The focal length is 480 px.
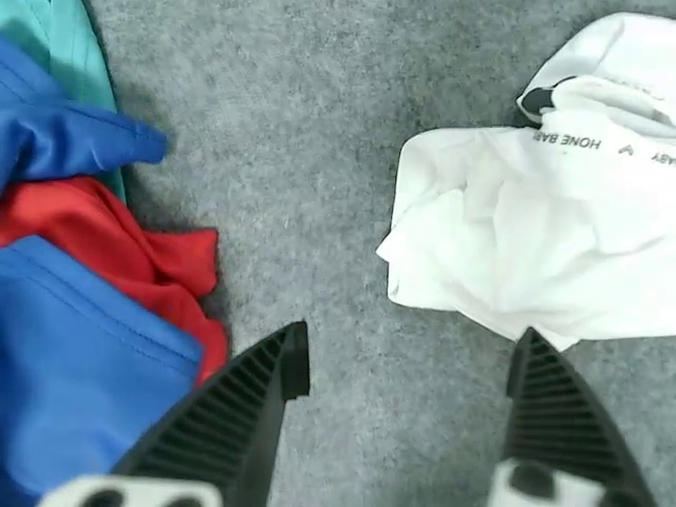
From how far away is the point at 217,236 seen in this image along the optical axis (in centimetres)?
25.3

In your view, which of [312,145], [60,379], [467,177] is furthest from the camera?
[312,145]

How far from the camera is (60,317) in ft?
0.637

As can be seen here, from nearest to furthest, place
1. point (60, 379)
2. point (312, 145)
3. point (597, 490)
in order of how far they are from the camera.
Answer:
point (597, 490)
point (60, 379)
point (312, 145)

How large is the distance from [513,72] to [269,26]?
0.421 feet

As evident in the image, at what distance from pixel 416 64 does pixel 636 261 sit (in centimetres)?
14.0

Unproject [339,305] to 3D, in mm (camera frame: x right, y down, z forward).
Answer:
(2, 28, 257)

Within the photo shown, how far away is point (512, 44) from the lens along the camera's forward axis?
0.245 metres

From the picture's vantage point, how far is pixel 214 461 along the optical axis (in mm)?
84

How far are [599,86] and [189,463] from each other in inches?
8.62

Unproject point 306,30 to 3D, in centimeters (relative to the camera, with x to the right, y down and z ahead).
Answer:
(-1.5, -11.7, 24.9)

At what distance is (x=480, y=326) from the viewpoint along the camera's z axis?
0.254 meters

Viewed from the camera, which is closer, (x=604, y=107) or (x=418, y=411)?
(x=604, y=107)

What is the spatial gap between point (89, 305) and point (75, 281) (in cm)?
1.1

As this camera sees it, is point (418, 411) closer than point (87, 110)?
No

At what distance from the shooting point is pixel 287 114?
0.827 ft

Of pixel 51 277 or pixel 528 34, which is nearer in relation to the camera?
pixel 51 277

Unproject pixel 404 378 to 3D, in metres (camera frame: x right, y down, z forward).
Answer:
(0.037, 0.067, 0.257)

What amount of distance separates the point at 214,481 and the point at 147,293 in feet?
0.495

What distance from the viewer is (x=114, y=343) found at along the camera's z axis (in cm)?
19.9

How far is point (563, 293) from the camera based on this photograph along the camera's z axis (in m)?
0.208

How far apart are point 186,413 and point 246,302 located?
0.167 metres

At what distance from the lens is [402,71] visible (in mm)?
248
